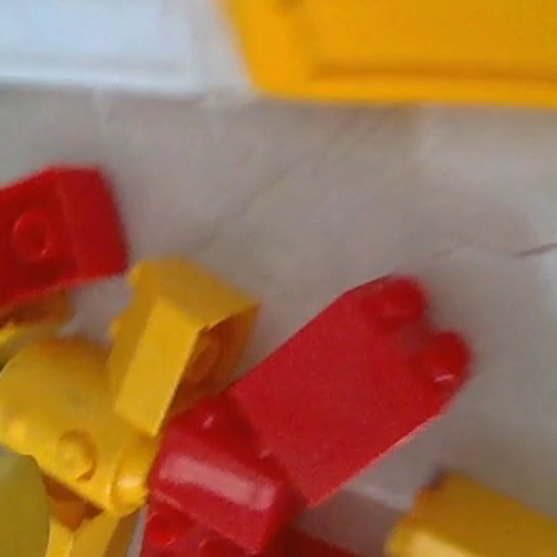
To push the red lego @ (x=368, y=370) toward the small red studded plastic brick @ (x=211, y=474), should I put my hand on the left or right side of the red lego @ (x=368, y=370), as seen from the camera?
Right
If y counts upward from the bottom of the image, does max(y of the red lego @ (x=368, y=370), y of the small red studded plastic brick @ (x=211, y=474)) equal the y of the red lego @ (x=368, y=370)?
Yes
With y measured upward from the image's bottom edge, is the y of the small red studded plastic brick @ (x=211, y=474) less than the y of the red lego @ (x=368, y=370)?
Yes
